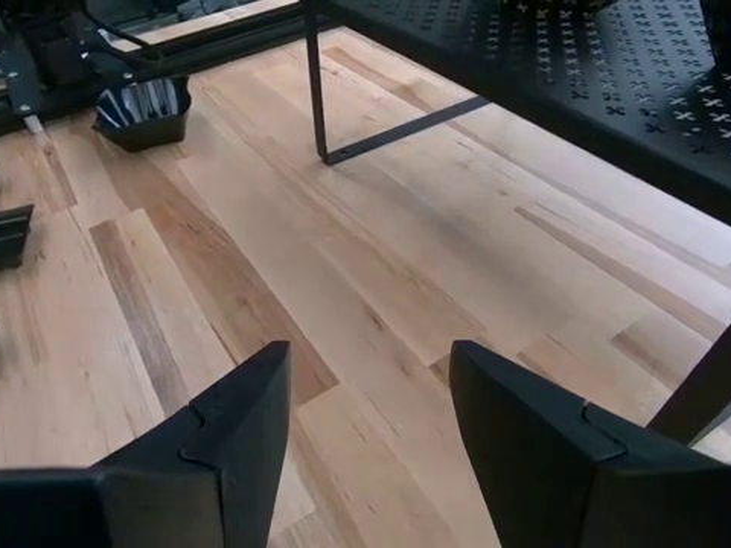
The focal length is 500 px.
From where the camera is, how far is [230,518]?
0.206 ft

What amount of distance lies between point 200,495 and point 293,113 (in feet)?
1.553

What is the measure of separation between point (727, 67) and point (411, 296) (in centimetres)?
18.2

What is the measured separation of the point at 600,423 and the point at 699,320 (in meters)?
0.267

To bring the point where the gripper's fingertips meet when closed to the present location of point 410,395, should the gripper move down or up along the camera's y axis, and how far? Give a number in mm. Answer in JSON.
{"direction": "down", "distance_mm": 44}

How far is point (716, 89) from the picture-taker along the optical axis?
19.2 centimetres

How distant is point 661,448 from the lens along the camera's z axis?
0.207 ft

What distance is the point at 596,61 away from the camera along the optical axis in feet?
0.704

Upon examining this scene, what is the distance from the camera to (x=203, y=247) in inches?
13.76

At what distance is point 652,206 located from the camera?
0.359 m

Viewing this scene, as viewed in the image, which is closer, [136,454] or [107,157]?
[136,454]

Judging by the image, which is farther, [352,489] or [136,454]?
[352,489]

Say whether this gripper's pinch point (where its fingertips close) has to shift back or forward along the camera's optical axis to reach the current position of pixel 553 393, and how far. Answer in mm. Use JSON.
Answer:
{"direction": "back", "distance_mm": 30}

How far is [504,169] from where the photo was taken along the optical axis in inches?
15.73

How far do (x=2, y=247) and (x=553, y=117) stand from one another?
377 mm

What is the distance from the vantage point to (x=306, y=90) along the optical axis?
0.519 m

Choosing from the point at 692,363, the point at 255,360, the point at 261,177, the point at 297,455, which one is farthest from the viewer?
the point at 261,177

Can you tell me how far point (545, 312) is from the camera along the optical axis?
0.295 meters

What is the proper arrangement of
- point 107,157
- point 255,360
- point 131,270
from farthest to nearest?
1. point 107,157
2. point 131,270
3. point 255,360

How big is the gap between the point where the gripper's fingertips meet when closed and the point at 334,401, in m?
0.157

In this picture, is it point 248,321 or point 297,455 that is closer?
point 297,455

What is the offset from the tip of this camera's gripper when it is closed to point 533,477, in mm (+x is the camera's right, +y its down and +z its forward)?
(21, 10, -36)

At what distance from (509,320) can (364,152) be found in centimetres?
20.6

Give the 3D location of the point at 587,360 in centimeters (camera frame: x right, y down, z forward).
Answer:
(11.8, 4.6, 27.0)

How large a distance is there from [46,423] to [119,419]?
40mm

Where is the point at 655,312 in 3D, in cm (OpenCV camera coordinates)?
(16.5, 2.2, 29.2)

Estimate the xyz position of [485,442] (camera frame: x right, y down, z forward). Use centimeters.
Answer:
(2.1, 3.0, 8.9)
